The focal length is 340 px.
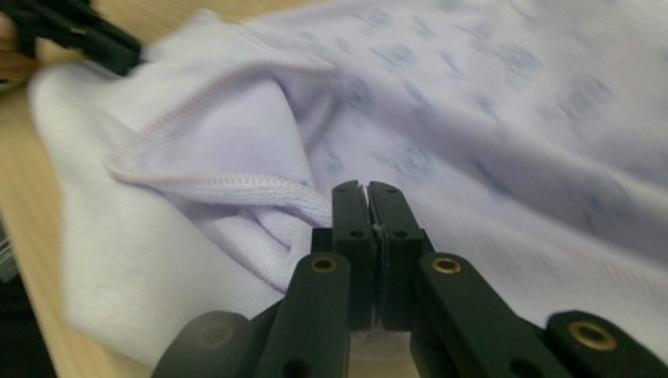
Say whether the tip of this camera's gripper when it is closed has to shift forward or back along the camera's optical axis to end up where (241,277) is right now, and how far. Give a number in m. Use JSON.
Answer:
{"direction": "forward", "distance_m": 0.049}

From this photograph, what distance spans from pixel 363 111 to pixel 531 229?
11.4cm

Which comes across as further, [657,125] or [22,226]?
[22,226]

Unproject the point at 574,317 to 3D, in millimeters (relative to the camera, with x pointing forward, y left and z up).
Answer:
(58, -41, -22)

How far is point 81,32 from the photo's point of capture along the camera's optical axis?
270 mm

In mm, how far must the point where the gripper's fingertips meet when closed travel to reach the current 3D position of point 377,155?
92

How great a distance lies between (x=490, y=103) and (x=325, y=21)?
154mm

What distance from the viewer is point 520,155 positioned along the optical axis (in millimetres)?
172

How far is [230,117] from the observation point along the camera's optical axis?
199 millimetres

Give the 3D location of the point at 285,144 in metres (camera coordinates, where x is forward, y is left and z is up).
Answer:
(0.186, 0.025, 0.025)

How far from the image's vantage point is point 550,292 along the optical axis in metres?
0.133

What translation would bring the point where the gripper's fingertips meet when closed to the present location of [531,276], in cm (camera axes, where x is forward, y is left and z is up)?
(2.7, -7.3, -2.7)

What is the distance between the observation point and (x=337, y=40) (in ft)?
0.829

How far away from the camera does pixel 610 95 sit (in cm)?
18.1

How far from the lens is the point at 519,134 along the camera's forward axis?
6.96 inches

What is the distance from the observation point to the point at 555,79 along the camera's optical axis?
7.73 inches

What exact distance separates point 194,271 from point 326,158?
0.306ft

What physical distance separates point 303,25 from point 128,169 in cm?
17.6

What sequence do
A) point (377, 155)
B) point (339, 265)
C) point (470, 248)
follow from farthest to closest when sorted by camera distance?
point (377, 155) → point (470, 248) → point (339, 265)

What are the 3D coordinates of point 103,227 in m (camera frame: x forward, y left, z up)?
(0.173, 0.117, -0.019)

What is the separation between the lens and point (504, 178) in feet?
0.571

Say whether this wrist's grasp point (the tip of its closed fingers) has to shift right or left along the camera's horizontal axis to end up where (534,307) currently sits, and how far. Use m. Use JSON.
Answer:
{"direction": "right", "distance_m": 0.069}

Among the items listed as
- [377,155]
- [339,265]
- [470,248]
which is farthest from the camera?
[377,155]

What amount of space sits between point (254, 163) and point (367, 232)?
0.118 m

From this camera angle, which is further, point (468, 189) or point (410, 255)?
point (468, 189)

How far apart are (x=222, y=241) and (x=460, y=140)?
137 millimetres

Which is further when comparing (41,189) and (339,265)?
(41,189)
